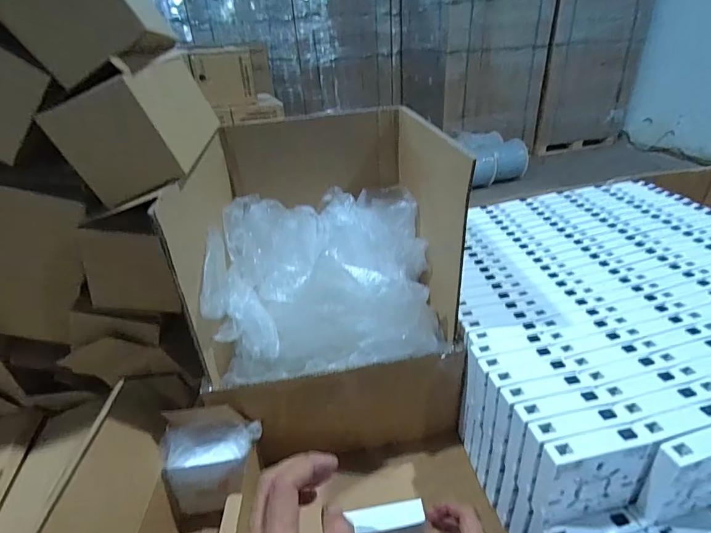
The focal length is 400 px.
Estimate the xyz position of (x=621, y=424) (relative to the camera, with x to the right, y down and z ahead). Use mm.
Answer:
(230, 137, 345)

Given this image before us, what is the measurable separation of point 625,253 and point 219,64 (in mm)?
2507

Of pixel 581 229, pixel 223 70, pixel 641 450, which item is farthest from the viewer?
pixel 223 70

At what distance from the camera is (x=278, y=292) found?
508 millimetres

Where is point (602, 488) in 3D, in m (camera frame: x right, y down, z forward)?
(0.217, 0.196, 0.351)

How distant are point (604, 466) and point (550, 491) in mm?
49

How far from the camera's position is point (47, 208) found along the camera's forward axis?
395 mm

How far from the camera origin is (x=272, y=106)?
2.574 m

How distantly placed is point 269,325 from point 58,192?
253 millimetres

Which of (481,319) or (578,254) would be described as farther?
(578,254)

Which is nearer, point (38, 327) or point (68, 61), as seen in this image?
point (68, 61)

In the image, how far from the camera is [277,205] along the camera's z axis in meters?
0.579

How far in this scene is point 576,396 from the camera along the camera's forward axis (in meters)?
0.374

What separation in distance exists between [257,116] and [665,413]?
2.571m

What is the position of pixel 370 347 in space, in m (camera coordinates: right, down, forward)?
(0.018, 0.094, 0.464)

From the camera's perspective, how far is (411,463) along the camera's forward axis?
511 mm

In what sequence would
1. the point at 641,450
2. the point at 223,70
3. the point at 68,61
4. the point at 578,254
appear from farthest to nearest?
the point at 223,70
the point at 578,254
the point at 68,61
the point at 641,450

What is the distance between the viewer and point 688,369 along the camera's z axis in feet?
1.298

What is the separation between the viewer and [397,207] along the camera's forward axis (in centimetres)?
57.6

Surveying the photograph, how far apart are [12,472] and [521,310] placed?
0.589 metres

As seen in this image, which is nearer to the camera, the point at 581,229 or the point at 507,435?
the point at 507,435

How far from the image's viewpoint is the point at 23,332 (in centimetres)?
44.2

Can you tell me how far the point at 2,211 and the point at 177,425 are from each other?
0.910ft
